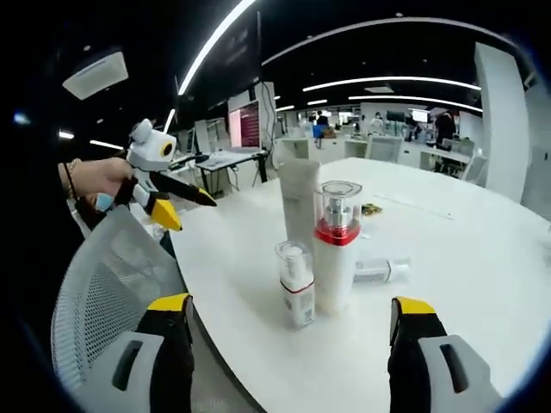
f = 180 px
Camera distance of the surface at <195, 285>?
around 280 mm

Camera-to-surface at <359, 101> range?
around 4491 mm

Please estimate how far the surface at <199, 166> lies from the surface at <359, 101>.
around 5580 mm

